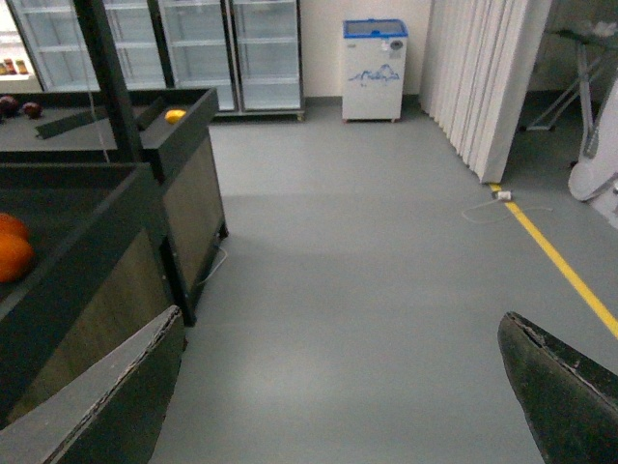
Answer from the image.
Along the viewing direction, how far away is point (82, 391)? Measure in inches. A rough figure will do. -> 3 in.
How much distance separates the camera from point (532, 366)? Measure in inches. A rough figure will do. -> 3 in.
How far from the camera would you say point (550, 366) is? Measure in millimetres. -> 81 mm.
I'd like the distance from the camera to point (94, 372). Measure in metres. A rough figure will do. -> 0.07 m.
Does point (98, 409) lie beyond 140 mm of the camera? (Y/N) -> N.
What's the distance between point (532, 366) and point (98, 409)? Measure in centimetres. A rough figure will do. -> 9 cm.
